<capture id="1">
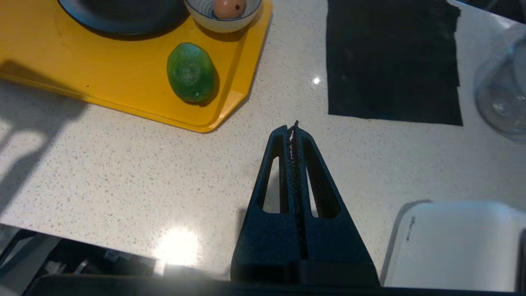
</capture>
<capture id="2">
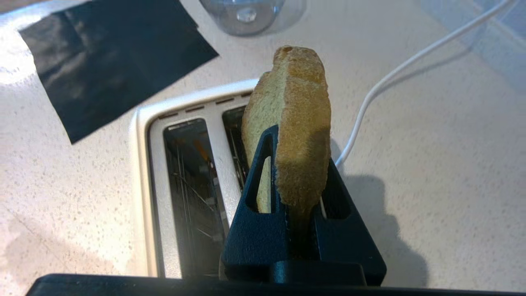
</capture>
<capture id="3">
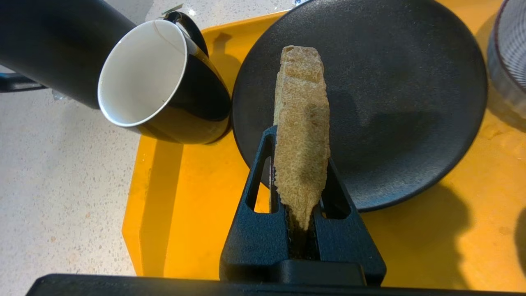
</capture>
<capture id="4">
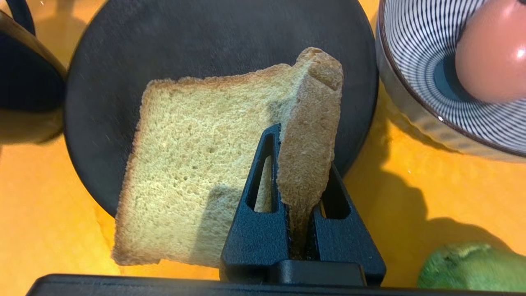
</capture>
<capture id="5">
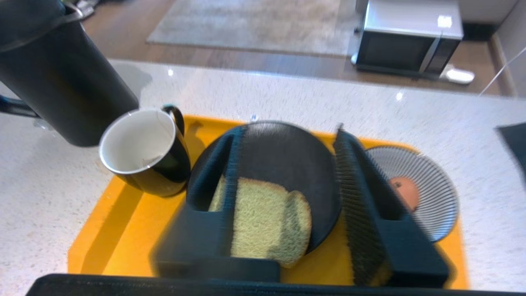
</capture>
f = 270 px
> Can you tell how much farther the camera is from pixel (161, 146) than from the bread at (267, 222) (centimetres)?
4.5 centimetres
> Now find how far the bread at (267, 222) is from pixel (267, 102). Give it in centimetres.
21.3 centimetres
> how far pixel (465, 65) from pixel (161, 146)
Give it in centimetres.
195.6 centimetres
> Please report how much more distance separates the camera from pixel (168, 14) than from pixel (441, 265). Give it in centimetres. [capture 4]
6.9 centimetres
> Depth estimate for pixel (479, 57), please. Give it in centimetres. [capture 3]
18.2 centimetres
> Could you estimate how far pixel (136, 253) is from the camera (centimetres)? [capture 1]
32.2 centimetres
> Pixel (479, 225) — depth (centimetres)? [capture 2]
30.1 centimetres
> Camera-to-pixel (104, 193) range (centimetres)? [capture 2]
33.0 centimetres
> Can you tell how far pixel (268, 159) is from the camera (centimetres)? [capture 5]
36.8 centimetres
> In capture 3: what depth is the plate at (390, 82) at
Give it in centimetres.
21.1 centimetres
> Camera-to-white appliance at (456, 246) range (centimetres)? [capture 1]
26.3 centimetres
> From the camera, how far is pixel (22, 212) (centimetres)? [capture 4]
18.0 centimetres
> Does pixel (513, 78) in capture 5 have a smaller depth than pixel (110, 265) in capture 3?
nope
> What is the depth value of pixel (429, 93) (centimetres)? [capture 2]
37.8 centimetres
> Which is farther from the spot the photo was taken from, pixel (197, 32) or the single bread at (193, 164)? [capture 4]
pixel (197, 32)
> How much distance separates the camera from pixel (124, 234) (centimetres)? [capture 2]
30.9 centimetres
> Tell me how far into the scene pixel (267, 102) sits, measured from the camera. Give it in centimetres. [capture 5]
44.0 centimetres
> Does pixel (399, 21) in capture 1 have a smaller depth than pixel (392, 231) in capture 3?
nope
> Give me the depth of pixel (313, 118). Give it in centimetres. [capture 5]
41.2 centimetres
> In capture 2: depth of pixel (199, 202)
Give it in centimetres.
15.8 centimetres
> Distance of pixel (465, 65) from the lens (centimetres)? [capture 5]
163.1 centimetres
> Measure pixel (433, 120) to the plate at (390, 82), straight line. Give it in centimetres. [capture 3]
4.4 centimetres
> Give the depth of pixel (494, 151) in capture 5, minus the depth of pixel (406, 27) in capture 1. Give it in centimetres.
-14.0 centimetres
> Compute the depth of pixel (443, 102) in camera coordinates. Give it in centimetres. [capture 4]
14.3 centimetres
